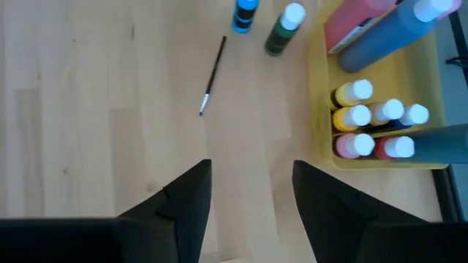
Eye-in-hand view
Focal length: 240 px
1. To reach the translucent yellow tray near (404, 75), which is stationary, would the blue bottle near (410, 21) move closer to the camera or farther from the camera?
farther
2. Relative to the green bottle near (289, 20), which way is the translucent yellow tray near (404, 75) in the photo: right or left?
right
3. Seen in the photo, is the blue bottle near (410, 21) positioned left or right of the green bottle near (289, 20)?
right
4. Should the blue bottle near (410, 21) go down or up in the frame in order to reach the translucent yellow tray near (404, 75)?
down
